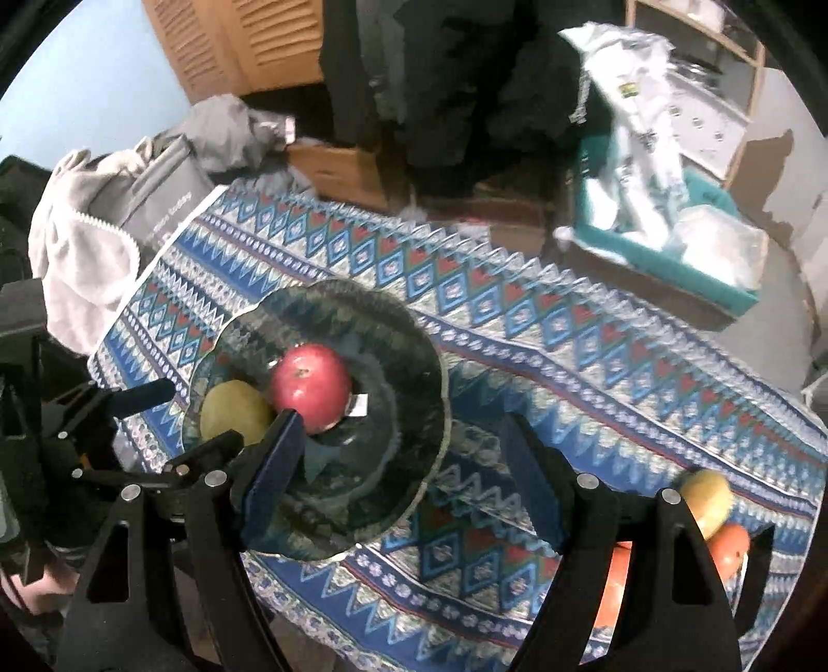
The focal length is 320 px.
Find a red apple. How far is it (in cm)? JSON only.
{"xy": [311, 381], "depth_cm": 23.2}
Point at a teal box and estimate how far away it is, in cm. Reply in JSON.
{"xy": [645, 255], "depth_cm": 32.2}
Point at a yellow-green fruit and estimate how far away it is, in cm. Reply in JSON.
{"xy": [234, 405], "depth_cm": 23.7}
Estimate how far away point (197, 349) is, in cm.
33.9
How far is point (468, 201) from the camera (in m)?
0.703
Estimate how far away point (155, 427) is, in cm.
28.2
